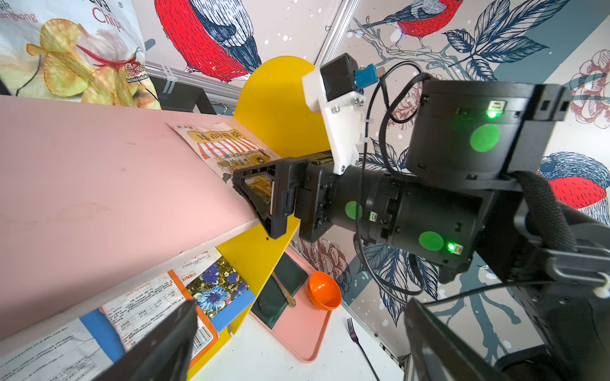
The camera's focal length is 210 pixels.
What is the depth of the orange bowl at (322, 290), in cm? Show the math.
Actual span ≈ 10.1 cm
Edges: (308, 290), (340, 290)
Span in the image = 340 - 308 = 32 px
Depth = focal length × actual span / span in the image = 210 × 10.1 / 32 = 66.3 cm
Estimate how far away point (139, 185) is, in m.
0.166
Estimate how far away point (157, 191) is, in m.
0.170
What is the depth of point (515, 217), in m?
0.131
